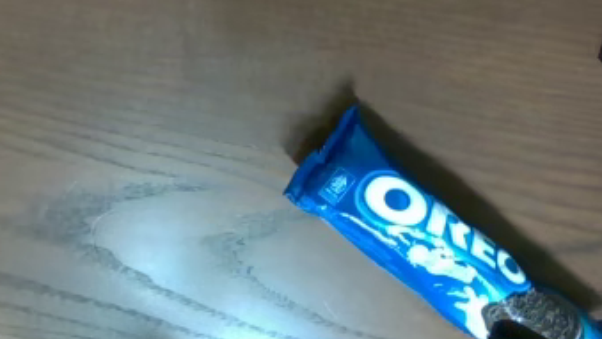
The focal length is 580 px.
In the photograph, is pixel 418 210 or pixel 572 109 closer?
pixel 418 210

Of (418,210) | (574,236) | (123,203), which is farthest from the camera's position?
(574,236)

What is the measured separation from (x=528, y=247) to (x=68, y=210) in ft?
0.81

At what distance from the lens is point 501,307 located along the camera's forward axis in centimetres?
29.0

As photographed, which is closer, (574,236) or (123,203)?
(123,203)

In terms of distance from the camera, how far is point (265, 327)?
12.73 inches

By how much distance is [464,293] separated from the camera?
0.954ft

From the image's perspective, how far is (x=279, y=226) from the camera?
315 millimetres

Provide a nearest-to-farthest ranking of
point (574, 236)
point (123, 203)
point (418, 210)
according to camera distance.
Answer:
1. point (418, 210)
2. point (123, 203)
3. point (574, 236)

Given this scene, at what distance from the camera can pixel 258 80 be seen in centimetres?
30.1

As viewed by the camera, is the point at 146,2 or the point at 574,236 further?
the point at 574,236

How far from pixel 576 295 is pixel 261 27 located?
22.1 cm

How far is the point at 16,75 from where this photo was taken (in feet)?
0.94

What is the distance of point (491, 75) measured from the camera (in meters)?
0.31

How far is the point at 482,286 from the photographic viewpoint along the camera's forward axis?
287 mm

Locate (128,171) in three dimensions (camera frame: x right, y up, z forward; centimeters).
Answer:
(-9.3, -0.1, 30.1)

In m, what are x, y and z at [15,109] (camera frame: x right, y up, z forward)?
(-0.153, 0.032, 0.289)

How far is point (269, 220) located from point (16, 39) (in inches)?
6.53

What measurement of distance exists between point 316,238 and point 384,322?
0.06 meters

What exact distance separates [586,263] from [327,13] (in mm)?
192

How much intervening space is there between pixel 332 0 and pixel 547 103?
123 mm

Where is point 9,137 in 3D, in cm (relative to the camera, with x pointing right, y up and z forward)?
(-15.7, 1.7, 29.1)

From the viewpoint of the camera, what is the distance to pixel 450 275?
28.7 cm
